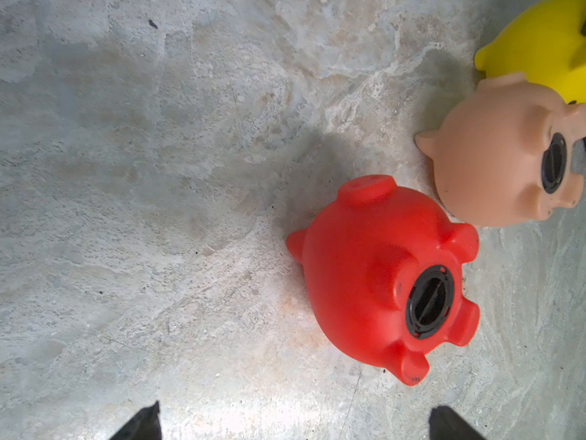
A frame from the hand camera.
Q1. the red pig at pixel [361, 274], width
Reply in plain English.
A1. Roughly 12.0 cm.

